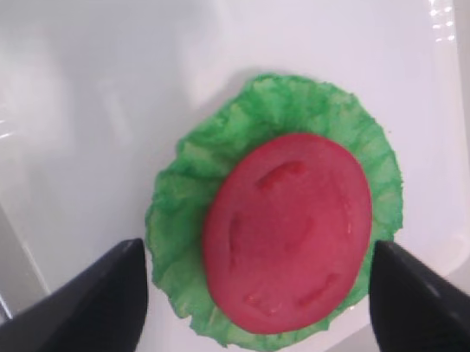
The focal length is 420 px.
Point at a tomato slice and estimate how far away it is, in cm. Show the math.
Pixel: (286, 232)
Endpoints: (249, 330), (323, 137)
Apparent size = √((323 - 249)² + (330 - 137)²) = 207 px
Real size ≈ 8.2 cm
Distance from the camera = focal length · real size / apparent size = 420 · 8.2 / 207 = 16.6 cm
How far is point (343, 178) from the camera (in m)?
0.172
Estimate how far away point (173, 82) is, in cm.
16.8
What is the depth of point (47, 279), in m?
0.162
